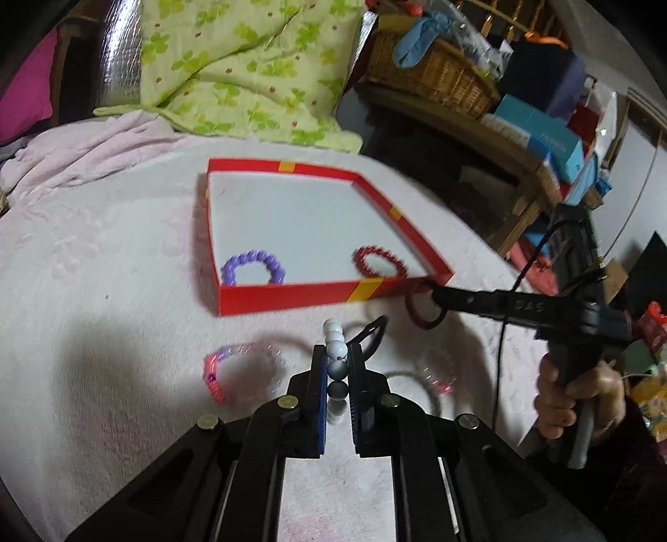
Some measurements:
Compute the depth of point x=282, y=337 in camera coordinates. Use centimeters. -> Around 19.0 centimeters.
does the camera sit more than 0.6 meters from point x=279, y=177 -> No
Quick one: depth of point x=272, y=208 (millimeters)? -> Roughly 302 millimeters.
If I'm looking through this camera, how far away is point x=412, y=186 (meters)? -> Close to 0.638 meters.
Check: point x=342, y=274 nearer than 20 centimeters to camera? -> No
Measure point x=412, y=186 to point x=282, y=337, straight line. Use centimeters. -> The distance is about 60.2 centimeters.
